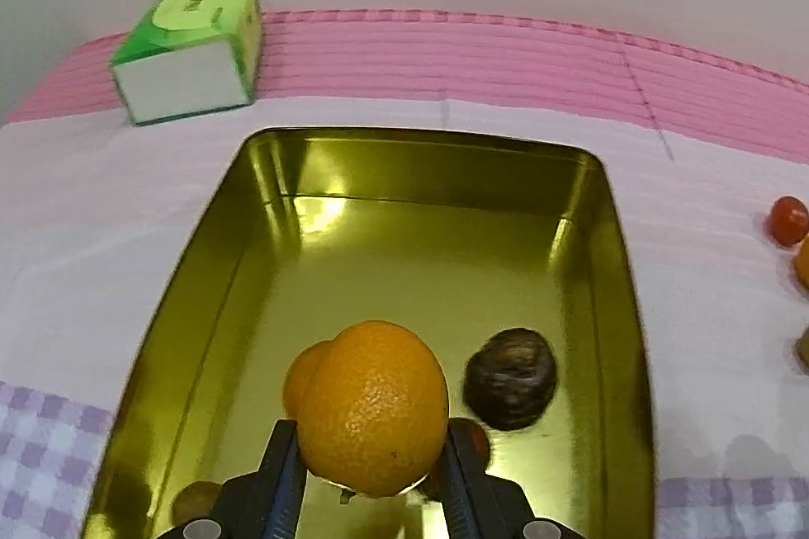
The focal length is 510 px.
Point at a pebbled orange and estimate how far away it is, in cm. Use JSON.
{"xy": [373, 413], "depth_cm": 10.0}
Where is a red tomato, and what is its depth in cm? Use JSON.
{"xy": [790, 223], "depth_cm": 22.8}
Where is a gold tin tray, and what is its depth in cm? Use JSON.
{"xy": [451, 238], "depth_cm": 25.4}
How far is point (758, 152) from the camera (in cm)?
29.3
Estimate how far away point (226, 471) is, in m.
0.19
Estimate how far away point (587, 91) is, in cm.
33.2
